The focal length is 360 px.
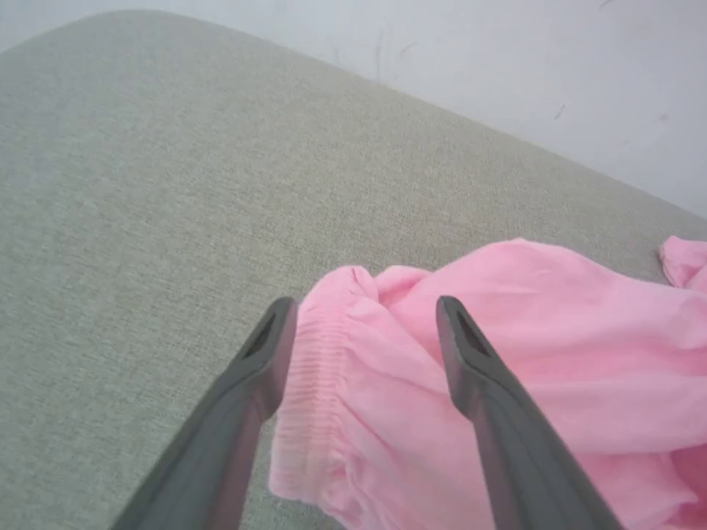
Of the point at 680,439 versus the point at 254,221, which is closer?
the point at 680,439

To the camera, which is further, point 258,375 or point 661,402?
point 661,402

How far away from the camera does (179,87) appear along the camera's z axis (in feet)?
0.943

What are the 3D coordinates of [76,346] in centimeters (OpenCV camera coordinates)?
(-12.0, 3.5, 16.4)

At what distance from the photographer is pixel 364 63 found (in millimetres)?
518

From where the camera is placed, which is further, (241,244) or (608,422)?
(241,244)

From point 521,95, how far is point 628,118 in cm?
15.1

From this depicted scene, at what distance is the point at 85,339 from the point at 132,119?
16.2 cm

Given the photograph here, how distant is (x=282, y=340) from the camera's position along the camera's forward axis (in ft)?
0.297

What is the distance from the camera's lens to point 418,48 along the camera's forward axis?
48.0 centimetres

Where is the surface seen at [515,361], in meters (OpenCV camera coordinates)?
(0.069, 0.041, 0.151)

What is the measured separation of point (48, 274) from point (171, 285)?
0.187 ft

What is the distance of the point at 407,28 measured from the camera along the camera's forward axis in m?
0.465

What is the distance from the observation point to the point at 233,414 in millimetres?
69

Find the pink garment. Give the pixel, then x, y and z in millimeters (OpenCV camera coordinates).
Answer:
(573, 353), at (94, 38, 148)

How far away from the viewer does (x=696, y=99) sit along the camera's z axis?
414 mm

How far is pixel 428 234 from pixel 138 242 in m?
0.165

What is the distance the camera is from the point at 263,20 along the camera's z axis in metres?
0.515
